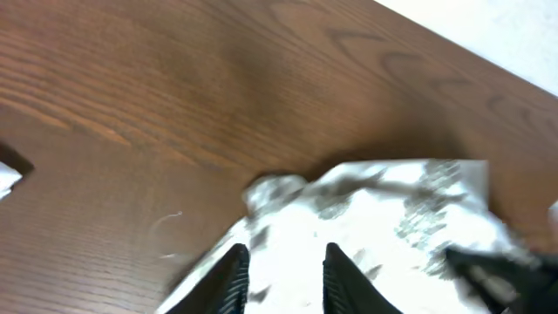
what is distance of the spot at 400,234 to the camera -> Roughly 0.288m
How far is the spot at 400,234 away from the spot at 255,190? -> Roughly 0.166m
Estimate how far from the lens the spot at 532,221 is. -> Roughly 0.506m
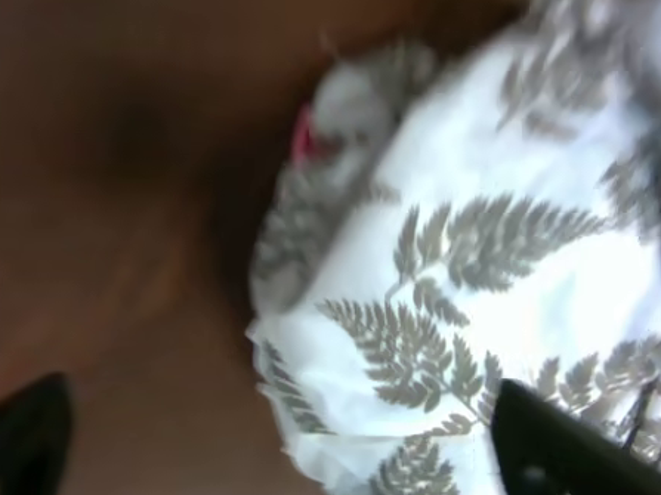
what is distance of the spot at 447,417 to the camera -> Roughly 0.213m
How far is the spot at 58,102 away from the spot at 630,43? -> Roughly 0.318m
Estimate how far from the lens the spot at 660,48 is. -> Roughly 0.238m
